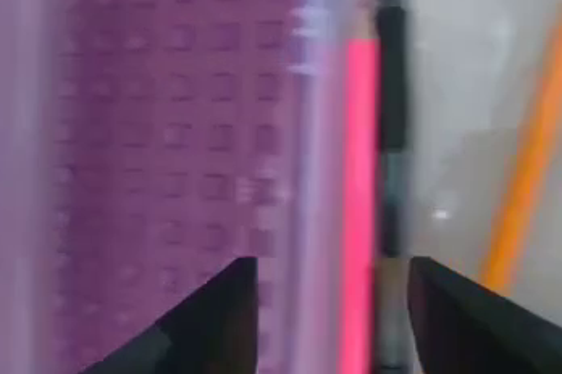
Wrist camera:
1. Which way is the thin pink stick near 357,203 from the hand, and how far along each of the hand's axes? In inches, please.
0.3 right / 0.2 up / 1.3 forward
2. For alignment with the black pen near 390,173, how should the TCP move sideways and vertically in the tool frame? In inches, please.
0.6 right / 0.5 up
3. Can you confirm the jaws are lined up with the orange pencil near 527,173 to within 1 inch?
No
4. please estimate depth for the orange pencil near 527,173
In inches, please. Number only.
5.2
